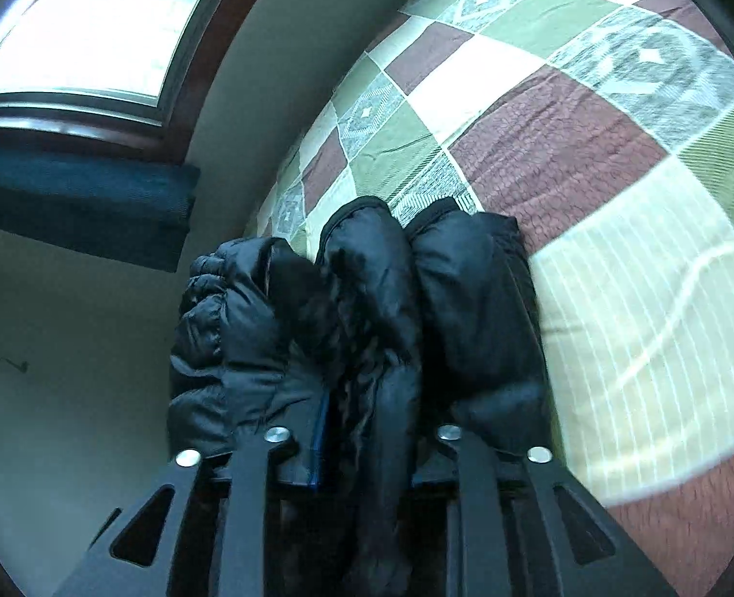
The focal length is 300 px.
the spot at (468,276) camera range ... 0.112 m
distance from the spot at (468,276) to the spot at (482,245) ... 0.017 m
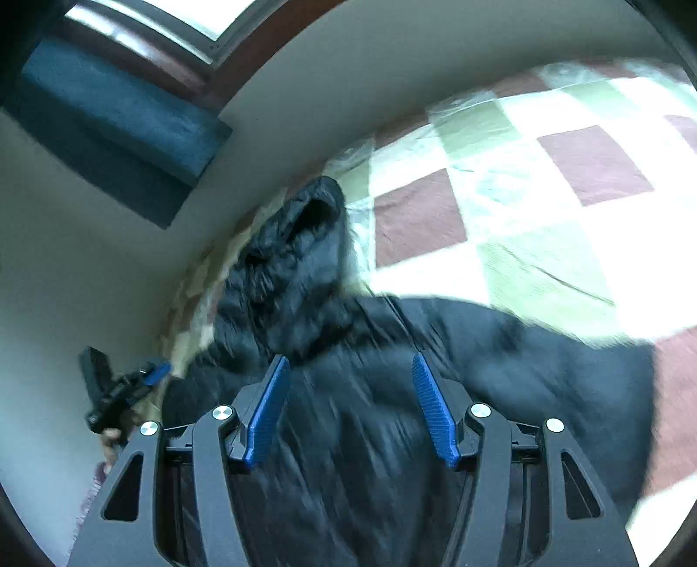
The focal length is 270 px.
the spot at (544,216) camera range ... 0.167 m
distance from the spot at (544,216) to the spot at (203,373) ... 0.454 m
